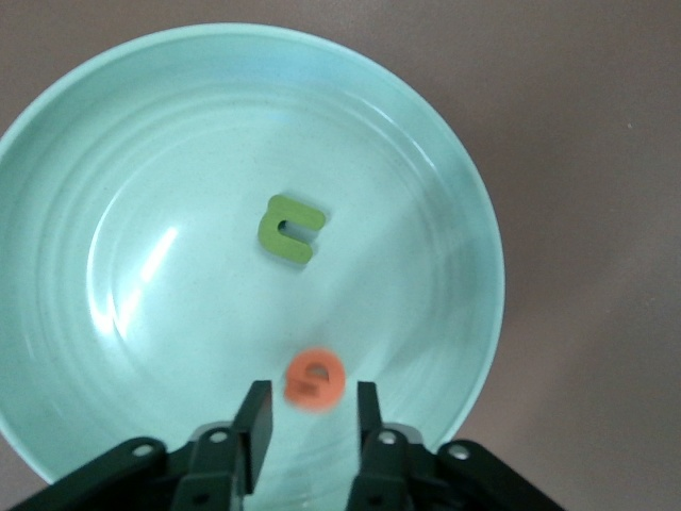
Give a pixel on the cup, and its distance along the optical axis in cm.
not visible
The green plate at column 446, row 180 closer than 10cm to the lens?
no
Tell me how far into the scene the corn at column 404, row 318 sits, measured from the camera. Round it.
not in this picture
